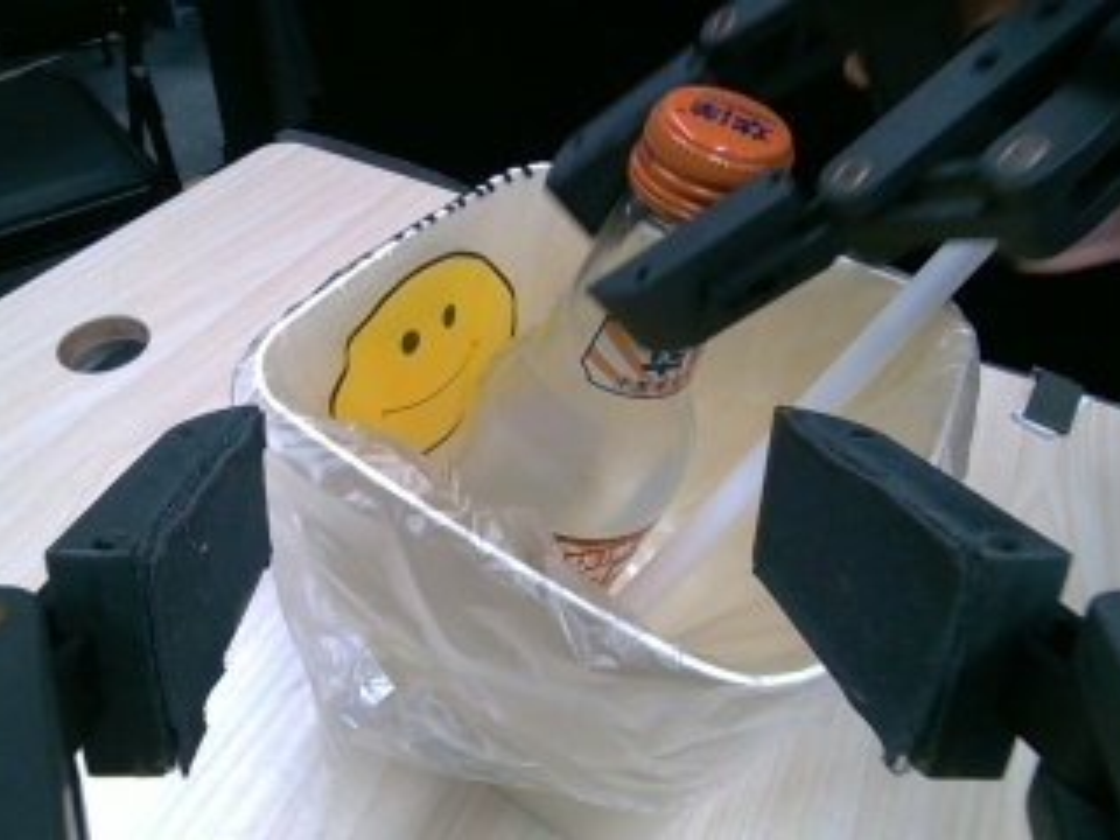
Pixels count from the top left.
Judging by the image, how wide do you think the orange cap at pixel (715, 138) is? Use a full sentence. The span of the orange cap at pixel (715, 138) from edge to edge is 2.8 centimetres.
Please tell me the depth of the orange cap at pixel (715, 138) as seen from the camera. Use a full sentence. The distance from the camera to the orange cap at pixel (715, 138) is 13.6 centimetres.
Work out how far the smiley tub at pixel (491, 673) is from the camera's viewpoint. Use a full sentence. The camera's distance to the smiley tub at pixel (491, 673) comes out to 17.5 centimetres.
